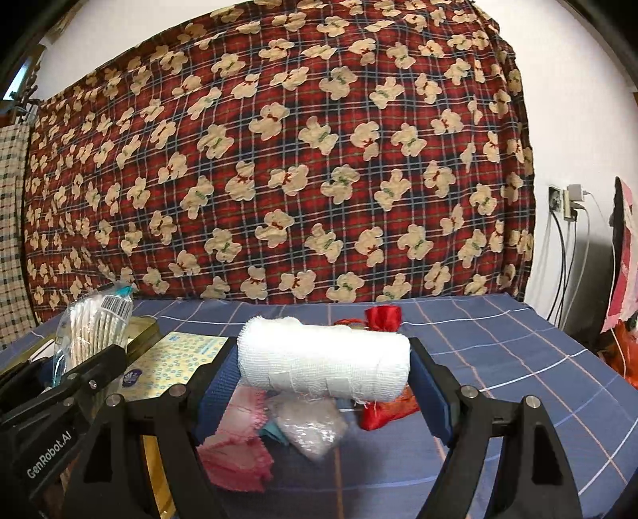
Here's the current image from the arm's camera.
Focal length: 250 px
**Let me know how far beyond the white gauze roll @ (323, 363) the pink cloth @ (239, 435) sits along the viewing direction. No need to be exact.**
0.03 m

**Camera distance of the bear-print blanket @ (278, 159)? No need to be exact.**
0.41 m

**Need the camera-distance difference: the red pouch @ (383, 319) minus the surface at (227, 461). No need to be exact.**
0.11 m

**Which object has the greater depth, the blue checked table @ (499, 359) or the surface at (374, 408)?**
the blue checked table @ (499, 359)

**What's the z-distance of the yellow patterned tissue pack @ (176, 363) from the camera? No need to be exact.**
0.19 m

**At what distance from the camera does the surface at (498, 330) appear? No need to be exact.**
0.33 m

**dist the yellow patterned tissue pack @ (176, 363) to the surface at (498, 330)? No need to be exact.**
0.46 m

**The surface at (481, 246) is how far from the camera? No need to be exact.**
0.46 m

